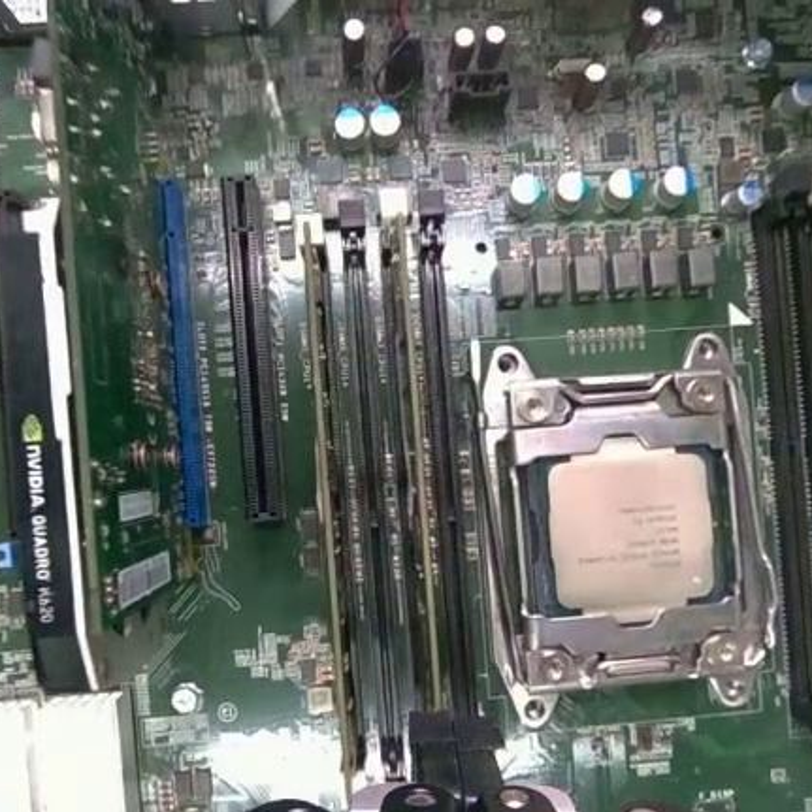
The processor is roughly 44 mm across.
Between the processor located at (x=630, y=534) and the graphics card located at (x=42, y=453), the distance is 142 mm.
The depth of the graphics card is 130 mm.
